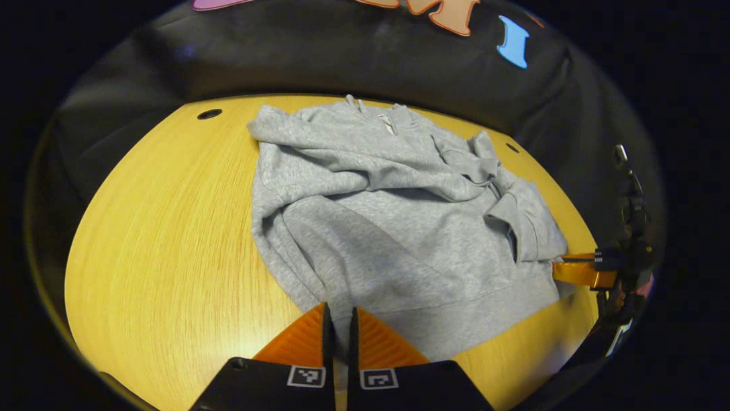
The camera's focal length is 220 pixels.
Between the spot at (257, 313) and the grey zip-neck sweatshirt at (398, 227), the one more in the foreground is the spot at (257, 313).
The spot at (407, 79) lies at roughly forty-four centimetres from the camera.
A string stretched from the grey zip-neck sweatshirt at (398, 227) to the spot at (407, 79) would measure forty-five centimetres.
The range from the camera to the spot at (348, 267) is fifteen centimetres.
Judging by eye, the spot at (317, 236) is seventeen centimetres from the camera.
Checking the spot at (213, 180) against the spot at (269, 358), the farther from the camera turns out to be the spot at (213, 180).
The spot at (494, 200) sits twenty-eight centimetres from the camera.
Going straight from the spot at (494, 200) to the spot at (348, 267) covers twenty-five centimetres.
